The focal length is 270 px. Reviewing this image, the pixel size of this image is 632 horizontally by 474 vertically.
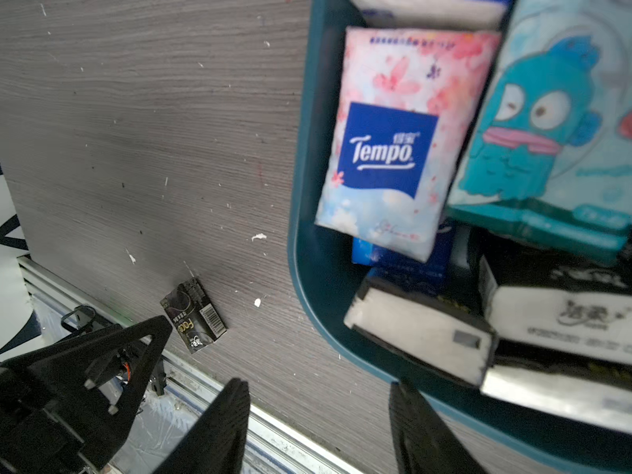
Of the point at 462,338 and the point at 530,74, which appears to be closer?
the point at 530,74

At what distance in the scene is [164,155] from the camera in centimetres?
25.7

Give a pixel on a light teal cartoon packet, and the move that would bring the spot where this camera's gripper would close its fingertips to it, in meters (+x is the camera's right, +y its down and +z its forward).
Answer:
[565,136], offset (0.068, -0.078, -0.021)

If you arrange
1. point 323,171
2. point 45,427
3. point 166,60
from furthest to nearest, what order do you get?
point 166,60 → point 45,427 → point 323,171

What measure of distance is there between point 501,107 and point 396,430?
0.326 ft

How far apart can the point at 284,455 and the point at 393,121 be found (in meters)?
0.343

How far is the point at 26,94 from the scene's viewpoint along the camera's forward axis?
13.93 inches

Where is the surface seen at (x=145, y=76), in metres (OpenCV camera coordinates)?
(-0.149, -0.131, 0.239)

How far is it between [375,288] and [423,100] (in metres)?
0.068

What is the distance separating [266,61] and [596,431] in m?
0.240

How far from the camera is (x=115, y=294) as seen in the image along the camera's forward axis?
1.302 ft

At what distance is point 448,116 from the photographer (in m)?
0.088

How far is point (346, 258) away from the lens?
155mm

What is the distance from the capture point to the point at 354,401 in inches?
9.08

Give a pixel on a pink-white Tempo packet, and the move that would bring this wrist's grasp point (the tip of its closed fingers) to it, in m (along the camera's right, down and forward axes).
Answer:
(385, 143), offset (0.022, -0.084, 0.004)

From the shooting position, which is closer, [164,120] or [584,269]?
[584,269]

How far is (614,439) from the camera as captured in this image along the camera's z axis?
0.300 ft

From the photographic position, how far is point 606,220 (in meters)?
0.076

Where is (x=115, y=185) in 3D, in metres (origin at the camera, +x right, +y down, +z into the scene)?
(-0.231, -0.055, 0.315)
